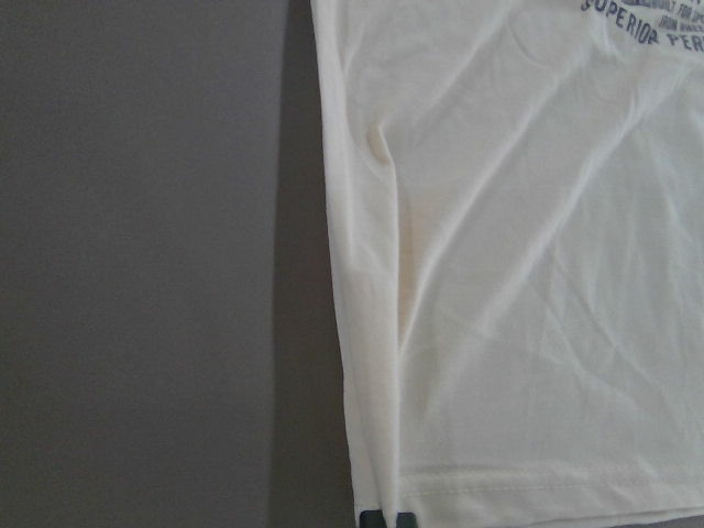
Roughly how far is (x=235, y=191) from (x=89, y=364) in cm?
7.7

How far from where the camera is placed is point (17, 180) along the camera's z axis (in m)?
0.168

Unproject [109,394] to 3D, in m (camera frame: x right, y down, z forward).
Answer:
(-0.080, 0.042, 0.168)

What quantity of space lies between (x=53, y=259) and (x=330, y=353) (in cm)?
10.0

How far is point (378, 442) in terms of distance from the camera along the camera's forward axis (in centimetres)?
16.7

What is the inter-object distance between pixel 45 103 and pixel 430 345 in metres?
0.164

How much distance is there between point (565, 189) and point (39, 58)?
216 millimetres

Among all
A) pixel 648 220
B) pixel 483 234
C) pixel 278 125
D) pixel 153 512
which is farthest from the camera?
pixel 648 220

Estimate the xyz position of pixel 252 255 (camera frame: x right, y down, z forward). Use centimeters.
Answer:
(-3.7, -0.4, 18.8)

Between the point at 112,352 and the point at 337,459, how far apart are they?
0.285 feet

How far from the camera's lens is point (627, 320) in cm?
23.5

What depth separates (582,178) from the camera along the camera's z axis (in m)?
0.237

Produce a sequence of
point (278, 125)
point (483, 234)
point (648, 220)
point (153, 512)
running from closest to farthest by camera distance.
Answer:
point (153, 512) → point (278, 125) → point (483, 234) → point (648, 220)

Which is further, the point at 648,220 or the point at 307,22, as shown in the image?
the point at 648,220

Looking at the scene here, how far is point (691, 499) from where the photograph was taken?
232 mm

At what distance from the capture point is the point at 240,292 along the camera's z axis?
0.606 feet

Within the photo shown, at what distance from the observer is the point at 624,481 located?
0.223m

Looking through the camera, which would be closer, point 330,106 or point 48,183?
point 48,183

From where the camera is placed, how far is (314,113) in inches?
7.96

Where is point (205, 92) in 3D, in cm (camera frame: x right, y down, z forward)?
(-5.5, -6.5, 19.0)

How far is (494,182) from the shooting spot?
222mm

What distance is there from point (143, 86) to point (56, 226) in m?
0.058

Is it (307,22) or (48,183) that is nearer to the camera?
(48,183)
